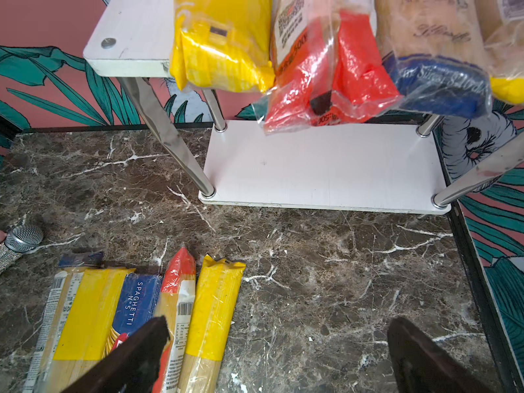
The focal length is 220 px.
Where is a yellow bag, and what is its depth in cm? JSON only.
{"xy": [221, 58], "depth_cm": 13.4}
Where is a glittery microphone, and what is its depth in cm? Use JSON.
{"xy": [24, 238], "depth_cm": 45.3}
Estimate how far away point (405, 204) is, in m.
0.429
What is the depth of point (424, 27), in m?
0.138
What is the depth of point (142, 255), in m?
0.474
